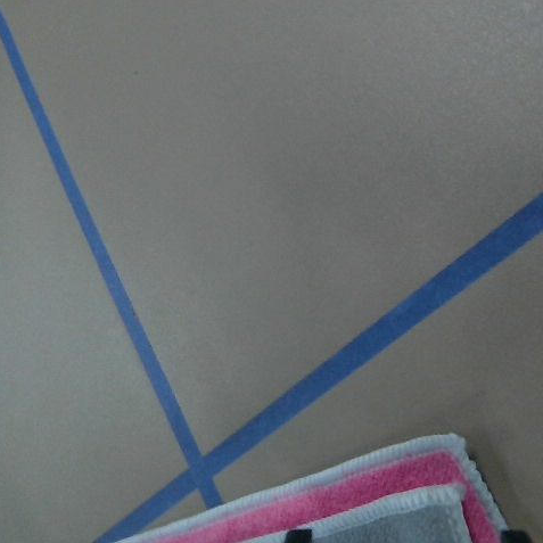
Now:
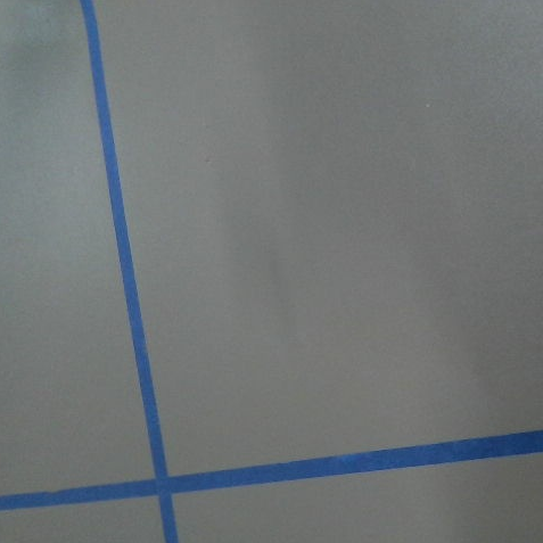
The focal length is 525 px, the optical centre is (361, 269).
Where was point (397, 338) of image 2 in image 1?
[407, 121]
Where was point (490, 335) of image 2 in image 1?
[521, 41]
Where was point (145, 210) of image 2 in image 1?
[94, 166]
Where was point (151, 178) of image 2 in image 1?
[91, 130]
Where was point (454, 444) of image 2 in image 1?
[538, 206]
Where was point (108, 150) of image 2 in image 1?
[46, 132]
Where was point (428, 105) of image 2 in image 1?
out of view
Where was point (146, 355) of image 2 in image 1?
[138, 323]
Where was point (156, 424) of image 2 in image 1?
[172, 398]
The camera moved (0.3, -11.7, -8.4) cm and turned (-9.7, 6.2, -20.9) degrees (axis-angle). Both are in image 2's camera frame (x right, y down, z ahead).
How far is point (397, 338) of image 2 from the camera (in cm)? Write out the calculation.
Same point in image 1: (407, 121)
Lens distortion: small
Without the rotation = (407, 121) rotated by (9.7, -6.2, 20.9) degrees = (421, 41)
Shift in y = 41 - 338 = -297 px
Pixels from centre = 41 - 269 = -228 px
Depth = (focal length × move down - pixels from centre × move ahead) / shift = (525 × (-11.7) - (-228) × (-8.4)) / (-297) = (-6142.5 - 1915.2) / (-297) = -8057.7 / (-297) = 27.1 cm
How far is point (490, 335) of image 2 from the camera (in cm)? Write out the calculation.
Same point in image 1: (521, 41)
Lens distortion: small
Without the rotation = (521, 41) rotated by (9.7, -6.2, 20.9) degrees = (562, 7)
Shift in y = 7 - 335 = -328 px
Pixels from centre = 7 - 269 = -262 px
Depth = (focal length × move down - pixels from centre × move ahead) / shift = (525 × (-11.7) - (-262) × (-8.4)) / (-328) = (-6142.5 - 2200.8) / (-328) = -8343.3 / (-328) = 25.4 cm
